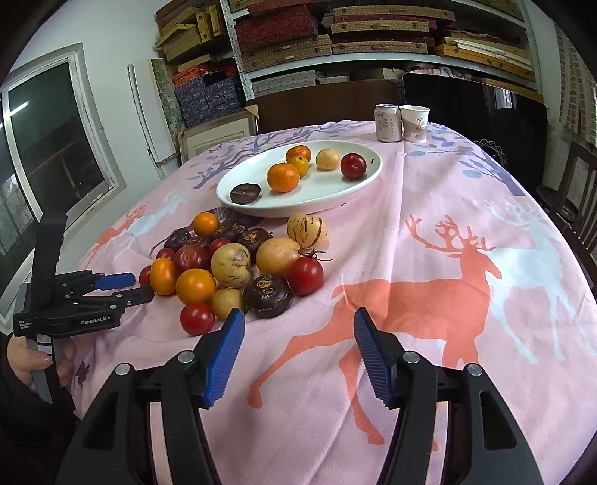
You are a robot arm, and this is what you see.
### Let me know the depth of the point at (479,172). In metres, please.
0.281

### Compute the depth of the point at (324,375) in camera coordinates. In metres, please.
0.128

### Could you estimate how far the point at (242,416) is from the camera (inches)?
4.3

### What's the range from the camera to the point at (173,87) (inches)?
50.4

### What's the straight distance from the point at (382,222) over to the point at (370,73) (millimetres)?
1286

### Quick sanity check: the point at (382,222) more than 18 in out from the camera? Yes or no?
no

